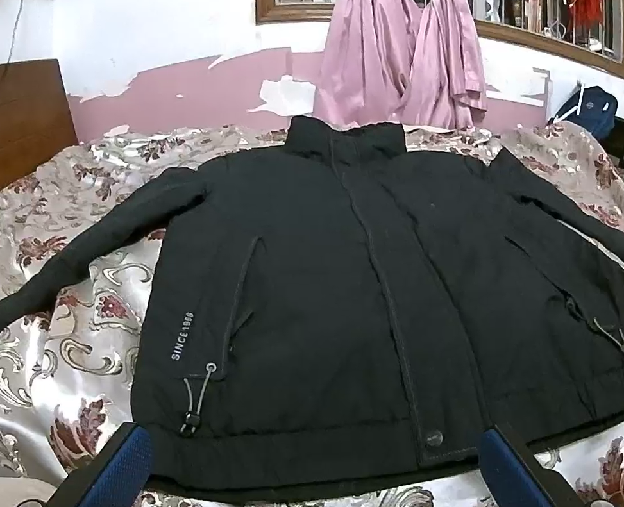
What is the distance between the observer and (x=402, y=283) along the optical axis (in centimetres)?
34.2

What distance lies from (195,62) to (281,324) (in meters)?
1.497

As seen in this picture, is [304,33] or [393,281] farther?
[304,33]

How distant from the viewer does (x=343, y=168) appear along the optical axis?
65.4 centimetres

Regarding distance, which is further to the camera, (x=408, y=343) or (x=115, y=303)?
(x=115, y=303)

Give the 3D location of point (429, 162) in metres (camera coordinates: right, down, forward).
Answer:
(0.214, -0.173, 0.697)

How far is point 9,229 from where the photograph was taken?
75.5 cm

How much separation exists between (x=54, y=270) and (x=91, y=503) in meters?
0.498

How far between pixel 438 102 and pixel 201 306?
1464mm

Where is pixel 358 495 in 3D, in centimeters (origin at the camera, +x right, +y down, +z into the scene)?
(3.4, 17.4, 24.7)

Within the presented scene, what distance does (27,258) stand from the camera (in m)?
0.619

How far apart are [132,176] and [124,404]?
973 mm

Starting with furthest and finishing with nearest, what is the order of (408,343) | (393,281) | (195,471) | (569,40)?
(569,40) → (393,281) → (408,343) → (195,471)

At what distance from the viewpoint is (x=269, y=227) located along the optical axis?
43.9 centimetres

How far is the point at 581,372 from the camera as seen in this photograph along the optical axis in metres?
0.265

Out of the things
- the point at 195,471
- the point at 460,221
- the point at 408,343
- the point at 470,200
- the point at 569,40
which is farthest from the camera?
the point at 569,40

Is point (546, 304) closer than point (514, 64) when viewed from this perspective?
Yes

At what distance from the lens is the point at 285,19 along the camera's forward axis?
4.589ft

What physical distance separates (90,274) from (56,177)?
0.925 m

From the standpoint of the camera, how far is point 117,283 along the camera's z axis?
1.329ft

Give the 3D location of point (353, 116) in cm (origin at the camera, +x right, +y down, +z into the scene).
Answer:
(16.6, -56.2, 153.8)

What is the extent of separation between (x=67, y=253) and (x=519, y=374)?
0.551 meters

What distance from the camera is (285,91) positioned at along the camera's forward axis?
1.520 meters
